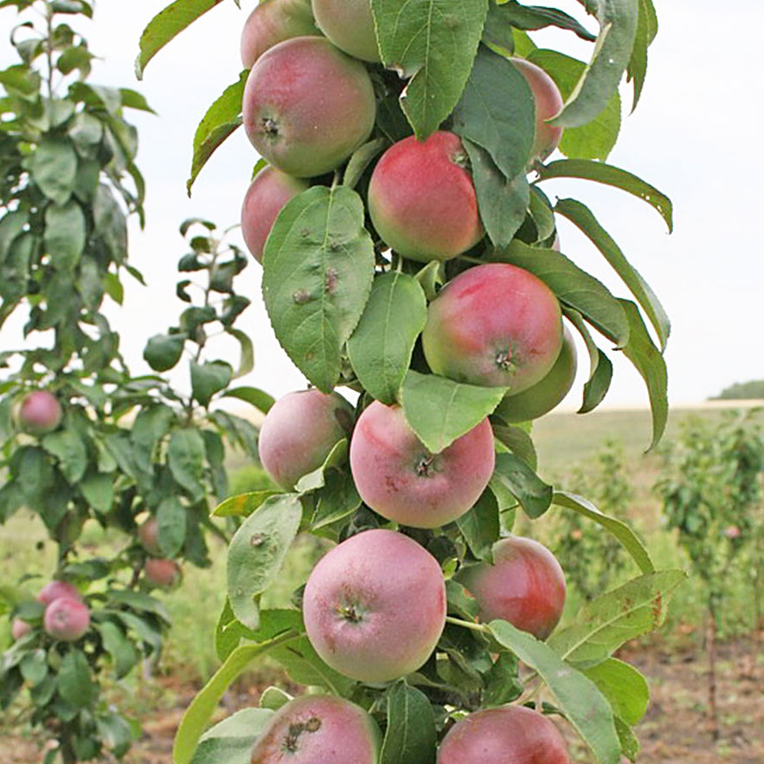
**Question:** Please report the distance between the lens and the ripe apple at (376, 605).
**Answer:** 76.4 cm

**Question:** Is the green leaf at (318, 278) more distant from the camera than 50 cm?
**Answer:** yes

**Question:** Estimate the camera's range to the spot at pixel (439, 51).
**Answer:** 77.7 cm

**Question:** How far is the spot at pixel (453, 170) from where the picture was taken?
**Answer:** 80.1 cm

**Question:** Depth estimate for the spot at pixel (471, 225), please.
**Answer:** 80.8 cm

**Question:** Work out how far the spot at pixel (300, 212) is from the camera's viewpoint.
**Answer:** 81.5 cm

